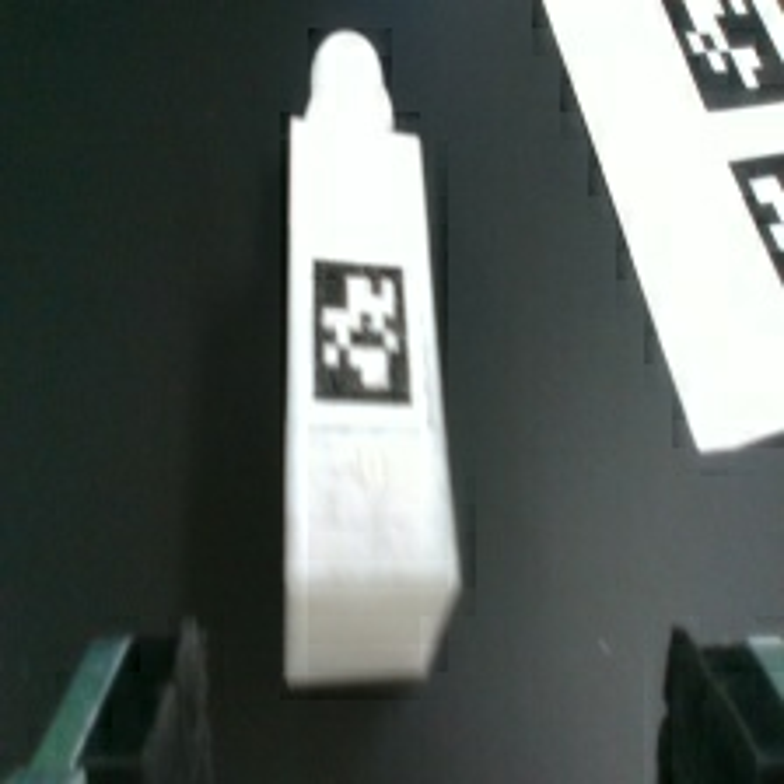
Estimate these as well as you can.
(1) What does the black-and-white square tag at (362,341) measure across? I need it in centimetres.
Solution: 2
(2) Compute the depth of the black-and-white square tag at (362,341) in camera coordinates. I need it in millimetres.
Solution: 111
